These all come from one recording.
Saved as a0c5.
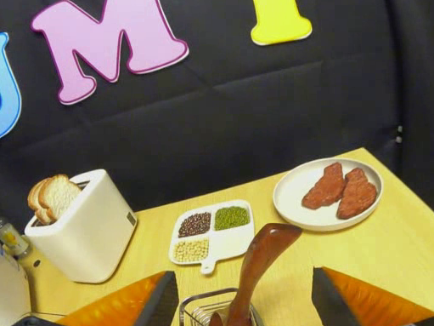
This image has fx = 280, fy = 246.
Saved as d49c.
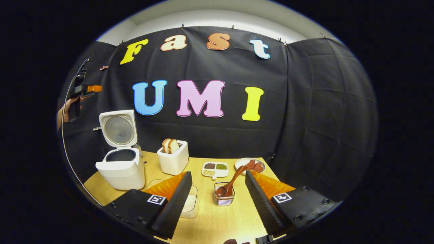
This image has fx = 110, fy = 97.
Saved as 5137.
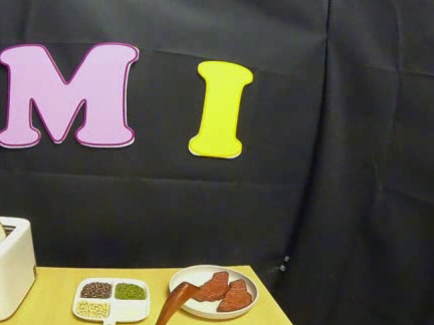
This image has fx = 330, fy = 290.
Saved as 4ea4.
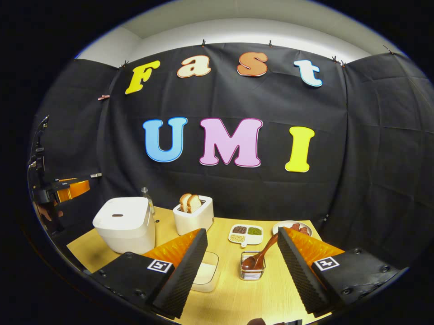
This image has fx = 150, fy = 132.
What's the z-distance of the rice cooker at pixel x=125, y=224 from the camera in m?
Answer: 0.411m or so.
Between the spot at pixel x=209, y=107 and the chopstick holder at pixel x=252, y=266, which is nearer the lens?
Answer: The chopstick holder at pixel x=252, y=266 is the nearer one.
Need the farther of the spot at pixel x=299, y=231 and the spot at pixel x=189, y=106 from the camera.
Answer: the spot at pixel x=189, y=106
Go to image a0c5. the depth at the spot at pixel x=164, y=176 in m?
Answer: Depth: 0.728m.
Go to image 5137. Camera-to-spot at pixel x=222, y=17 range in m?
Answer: Approximately 0.876m.
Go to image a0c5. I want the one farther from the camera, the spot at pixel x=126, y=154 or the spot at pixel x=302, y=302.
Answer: Looks like the spot at pixel x=126, y=154.
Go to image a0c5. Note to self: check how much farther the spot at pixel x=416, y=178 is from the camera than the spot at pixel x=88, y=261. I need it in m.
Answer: The spot at pixel x=416, y=178 is farther by 0.294m.
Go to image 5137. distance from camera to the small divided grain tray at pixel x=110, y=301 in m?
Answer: Somewhere near 0.577m.
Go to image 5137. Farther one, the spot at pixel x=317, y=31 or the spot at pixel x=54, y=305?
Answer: Probably the spot at pixel x=317, y=31.
